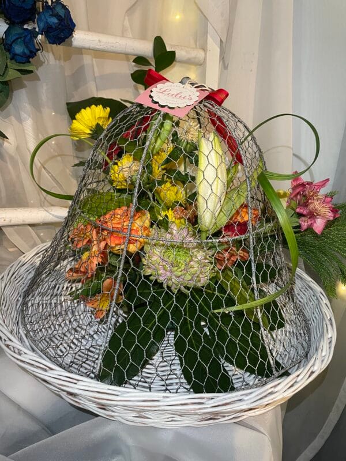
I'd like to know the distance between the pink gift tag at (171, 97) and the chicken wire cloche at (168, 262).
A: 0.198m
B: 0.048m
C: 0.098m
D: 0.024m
A
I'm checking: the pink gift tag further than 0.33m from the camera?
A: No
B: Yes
B
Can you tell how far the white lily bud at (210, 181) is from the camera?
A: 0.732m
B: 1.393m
A
